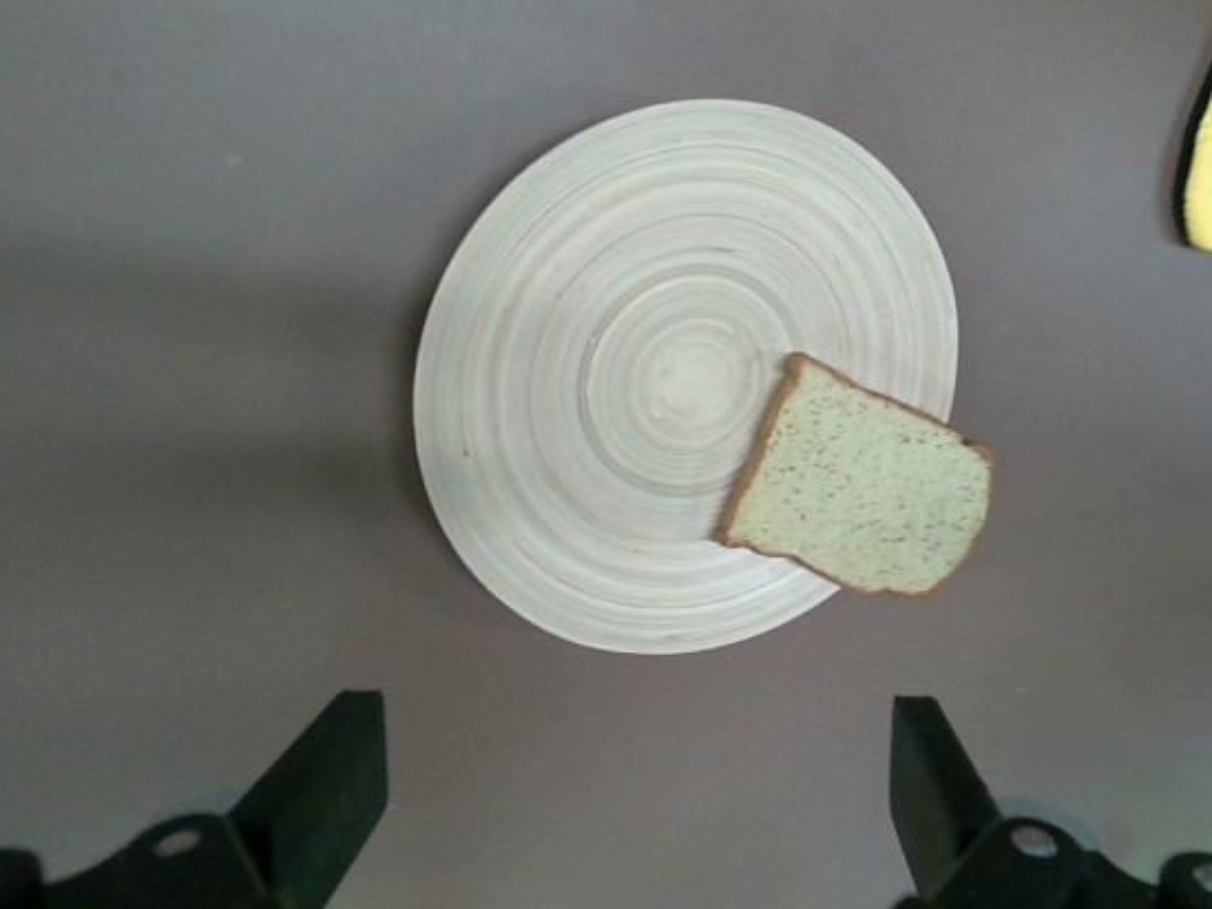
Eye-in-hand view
The depth at the bread at column 859, row 487 is 486 mm.
Side to side, the width of the bread at column 859, row 487 is about 140 mm.
